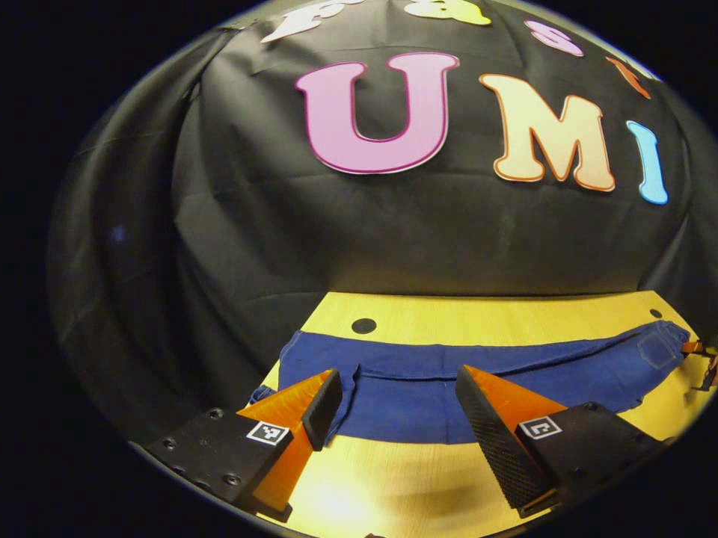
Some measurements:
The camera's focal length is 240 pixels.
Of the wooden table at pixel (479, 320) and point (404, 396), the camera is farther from the wooden table at pixel (479, 320).
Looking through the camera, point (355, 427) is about 10.3 in away.
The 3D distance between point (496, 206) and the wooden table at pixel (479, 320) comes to 10.8 in.
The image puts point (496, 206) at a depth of 15.3 in.
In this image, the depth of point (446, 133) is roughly 13.3 in.
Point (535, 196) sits 13.9 in from the camera.
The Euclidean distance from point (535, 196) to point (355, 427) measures 21.7 in.
